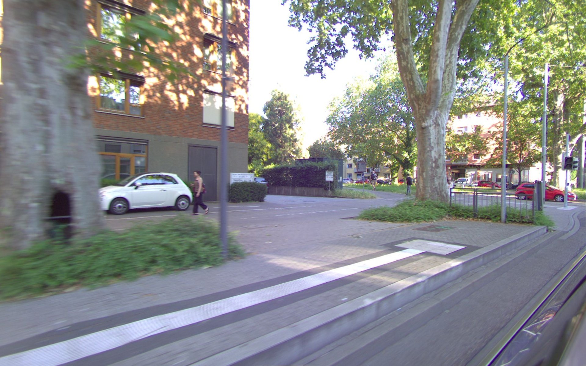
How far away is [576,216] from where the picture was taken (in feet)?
42.7

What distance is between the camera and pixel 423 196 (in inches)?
404

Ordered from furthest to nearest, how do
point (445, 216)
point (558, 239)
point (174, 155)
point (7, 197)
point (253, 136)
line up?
point (253, 136) > point (174, 155) > point (445, 216) > point (558, 239) > point (7, 197)

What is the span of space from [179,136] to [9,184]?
1302cm

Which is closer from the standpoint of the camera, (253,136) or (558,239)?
(558,239)

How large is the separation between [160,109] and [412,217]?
12.7 m

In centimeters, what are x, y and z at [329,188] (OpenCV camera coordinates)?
(314, 68, 2353)

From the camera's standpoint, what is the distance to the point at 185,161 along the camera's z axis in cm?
1611

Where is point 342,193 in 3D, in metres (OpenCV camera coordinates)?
(4.04, 1.01, 22.90)

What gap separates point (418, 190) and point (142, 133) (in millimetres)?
12619

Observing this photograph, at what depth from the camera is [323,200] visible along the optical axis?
18.2 meters

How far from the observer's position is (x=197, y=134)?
16503 millimetres

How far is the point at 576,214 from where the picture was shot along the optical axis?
13463 millimetres

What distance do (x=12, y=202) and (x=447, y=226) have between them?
8.26m

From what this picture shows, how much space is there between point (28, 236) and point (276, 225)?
606cm

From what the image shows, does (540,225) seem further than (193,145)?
No

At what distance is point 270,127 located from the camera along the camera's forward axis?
44310mm

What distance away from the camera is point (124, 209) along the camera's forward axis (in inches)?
424

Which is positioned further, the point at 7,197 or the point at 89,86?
the point at 89,86

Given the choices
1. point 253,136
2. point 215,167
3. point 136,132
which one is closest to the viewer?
point 136,132

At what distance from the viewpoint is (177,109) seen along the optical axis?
15.8m

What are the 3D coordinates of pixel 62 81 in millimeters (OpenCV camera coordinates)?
(-2730, -1139, 3650)

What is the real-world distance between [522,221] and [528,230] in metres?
1.73
